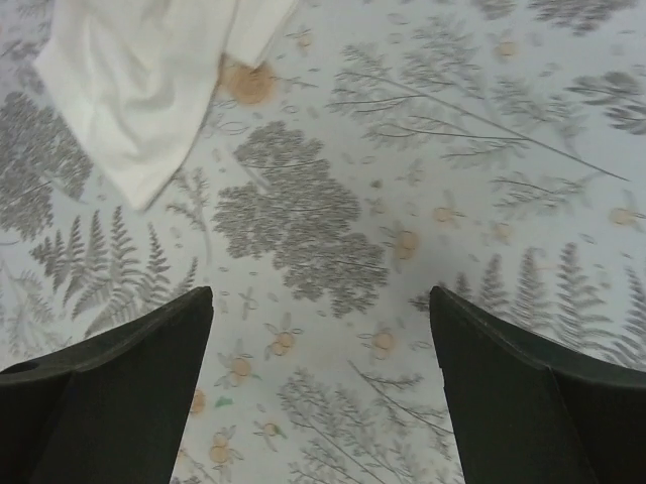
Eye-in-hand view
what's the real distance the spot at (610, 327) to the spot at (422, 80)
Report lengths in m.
0.165 meters
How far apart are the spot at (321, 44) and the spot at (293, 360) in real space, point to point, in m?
0.194 meters
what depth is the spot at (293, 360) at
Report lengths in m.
0.244 meters
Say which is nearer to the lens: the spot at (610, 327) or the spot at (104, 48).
The spot at (610, 327)
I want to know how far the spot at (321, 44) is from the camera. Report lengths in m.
0.241 meters
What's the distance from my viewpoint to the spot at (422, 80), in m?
0.225 meters
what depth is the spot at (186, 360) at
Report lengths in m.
0.121 meters
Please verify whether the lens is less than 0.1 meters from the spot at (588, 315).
No
